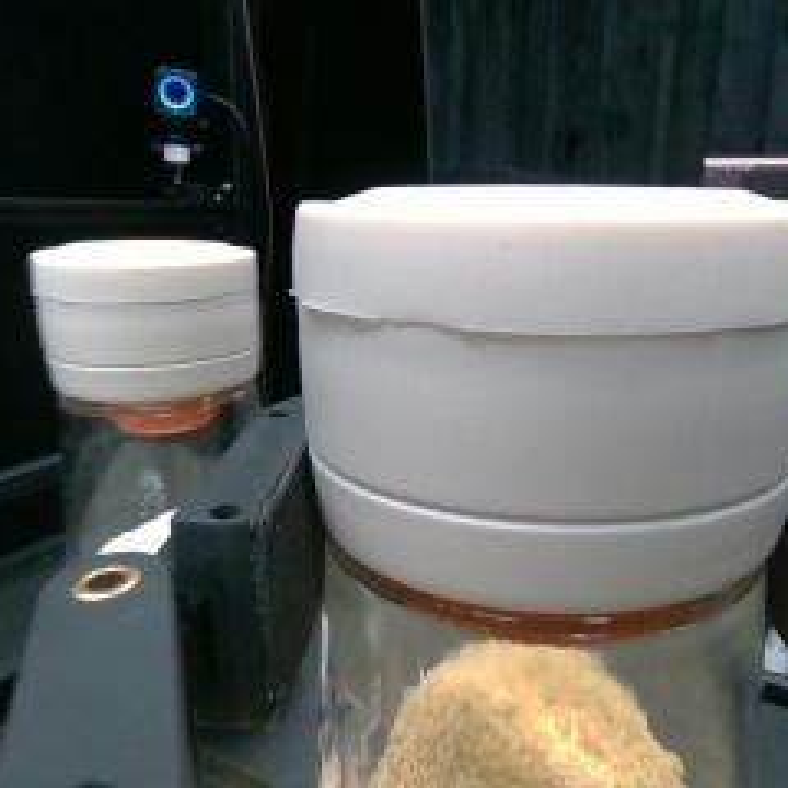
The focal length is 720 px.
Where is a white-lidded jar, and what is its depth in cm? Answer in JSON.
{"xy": [146, 303], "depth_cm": 16.2}
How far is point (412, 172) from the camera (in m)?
1.637
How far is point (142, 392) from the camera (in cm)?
16.8
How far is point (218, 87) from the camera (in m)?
1.307
